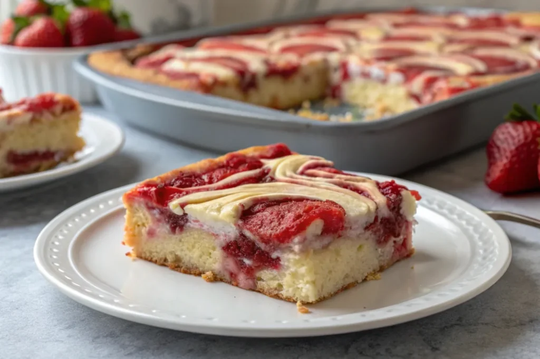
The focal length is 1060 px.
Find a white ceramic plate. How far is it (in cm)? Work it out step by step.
Position in the image: (234, 310)
Endpoints: (44, 275), (503, 271)
Size in pixels = √((503 - 44)² + (275 - 271)²) = 459 px
Real size ≈ 20.2 cm
Depth = focal length × real size / size in pixels = 1060 × 20.2 / 459 = 46.6 cm
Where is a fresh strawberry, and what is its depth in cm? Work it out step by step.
Position in the image: (40, 35)
Endpoints: (15, 37), (61, 31)
Size in pixels = √((61 - 15)² + (37 - 31)²) = 46 px
Real size ≈ 3.6 cm
Depth = focal length × real size / size in pixels = 1060 × 3.6 / 46 = 83.0 cm
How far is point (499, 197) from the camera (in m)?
0.597
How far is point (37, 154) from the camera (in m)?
0.624
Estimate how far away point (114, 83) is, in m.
0.699
